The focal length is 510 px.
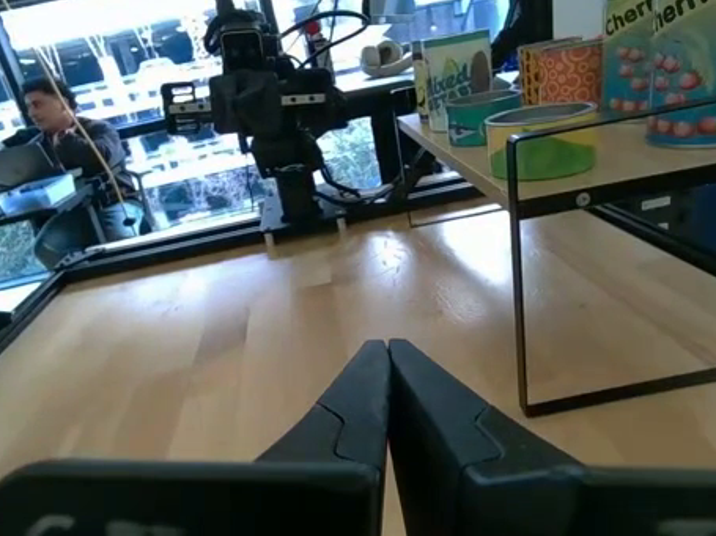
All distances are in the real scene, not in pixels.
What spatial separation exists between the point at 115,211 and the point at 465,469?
114.68 inches

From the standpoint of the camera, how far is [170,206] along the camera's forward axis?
3.25 metres

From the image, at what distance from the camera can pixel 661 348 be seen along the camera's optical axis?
0.38 meters

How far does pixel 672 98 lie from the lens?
31.3 cm

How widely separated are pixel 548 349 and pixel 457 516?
1.209 ft

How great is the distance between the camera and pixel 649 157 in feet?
1.03

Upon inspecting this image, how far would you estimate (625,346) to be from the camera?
392mm

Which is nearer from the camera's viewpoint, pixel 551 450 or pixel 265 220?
pixel 551 450

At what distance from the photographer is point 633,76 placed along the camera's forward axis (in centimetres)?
39.2

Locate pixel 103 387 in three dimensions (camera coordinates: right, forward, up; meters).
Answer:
(-0.236, 0.457, -0.110)

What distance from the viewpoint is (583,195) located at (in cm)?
28.8

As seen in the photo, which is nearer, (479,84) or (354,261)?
(479,84)

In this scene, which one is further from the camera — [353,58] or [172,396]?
[353,58]

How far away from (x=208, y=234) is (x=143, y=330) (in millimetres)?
278

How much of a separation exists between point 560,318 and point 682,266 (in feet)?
0.49

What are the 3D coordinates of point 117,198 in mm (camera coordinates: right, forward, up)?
(-1312, 2707, 377)

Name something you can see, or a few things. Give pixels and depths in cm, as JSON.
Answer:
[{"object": "shelf", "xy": [679, 162], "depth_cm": 30.1}]

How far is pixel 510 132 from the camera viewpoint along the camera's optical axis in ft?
1.01
